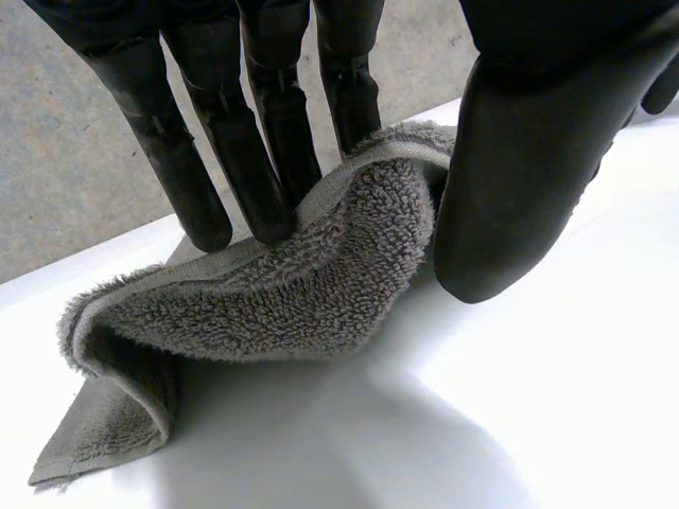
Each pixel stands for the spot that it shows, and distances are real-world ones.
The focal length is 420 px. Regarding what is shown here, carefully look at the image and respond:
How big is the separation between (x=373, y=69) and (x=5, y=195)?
0.599 metres

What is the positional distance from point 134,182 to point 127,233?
0.076 metres

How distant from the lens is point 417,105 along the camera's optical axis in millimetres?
808

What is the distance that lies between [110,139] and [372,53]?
17.95 inches

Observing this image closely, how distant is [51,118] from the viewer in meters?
0.545

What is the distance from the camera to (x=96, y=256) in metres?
0.563

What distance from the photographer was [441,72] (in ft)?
2.685

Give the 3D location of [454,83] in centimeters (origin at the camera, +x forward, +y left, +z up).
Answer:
(83.8, -23.1, 35.4)

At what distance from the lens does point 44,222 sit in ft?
1.862

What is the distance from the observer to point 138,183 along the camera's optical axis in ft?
2.010

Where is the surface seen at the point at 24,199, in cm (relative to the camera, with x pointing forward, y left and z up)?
(55.2, 42.2, 7.8)

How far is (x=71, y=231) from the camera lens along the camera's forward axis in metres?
0.586

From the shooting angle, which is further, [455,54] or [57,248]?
[455,54]

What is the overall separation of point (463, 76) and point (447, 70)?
0.046 meters

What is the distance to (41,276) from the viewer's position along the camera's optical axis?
1.776 feet

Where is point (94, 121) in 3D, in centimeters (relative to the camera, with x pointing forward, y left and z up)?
(56.8, 33.8, 18.8)

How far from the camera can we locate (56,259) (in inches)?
22.98

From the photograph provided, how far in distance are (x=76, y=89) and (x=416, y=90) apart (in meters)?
0.566

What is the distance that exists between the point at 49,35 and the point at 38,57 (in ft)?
0.104
